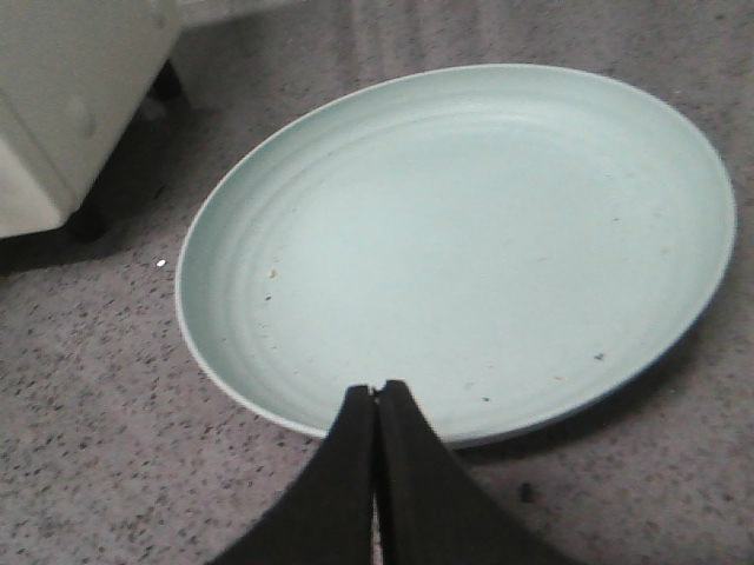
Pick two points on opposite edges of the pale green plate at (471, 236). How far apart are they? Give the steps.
True size ≈ 19.4 cm
Opposite edges: (180, 254), (731, 254)
Size in the image = 731 - 180 = 551 px
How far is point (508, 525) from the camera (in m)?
0.067
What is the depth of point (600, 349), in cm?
18.9
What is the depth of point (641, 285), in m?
0.201
